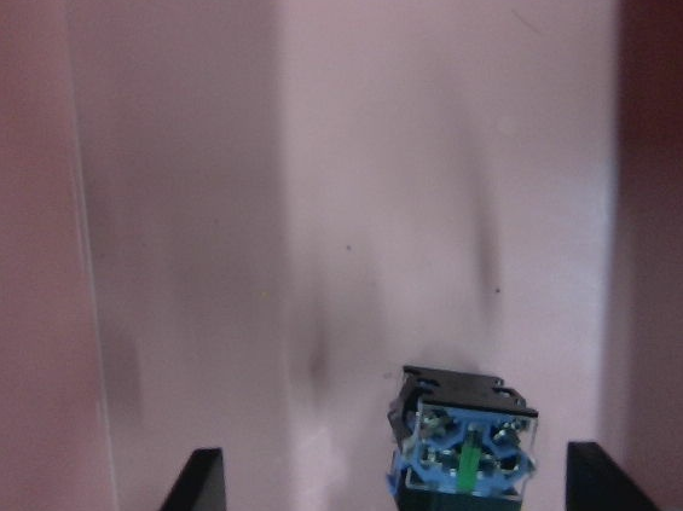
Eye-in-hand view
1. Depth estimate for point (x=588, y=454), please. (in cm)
13.4 cm
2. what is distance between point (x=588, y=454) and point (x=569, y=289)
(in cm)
5.2 cm
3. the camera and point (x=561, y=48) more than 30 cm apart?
nope
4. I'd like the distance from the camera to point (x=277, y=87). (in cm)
15.5 cm
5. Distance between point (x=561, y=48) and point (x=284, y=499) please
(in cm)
15.7 cm
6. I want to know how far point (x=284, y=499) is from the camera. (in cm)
17.4 cm
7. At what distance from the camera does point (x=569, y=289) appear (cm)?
16.8 cm
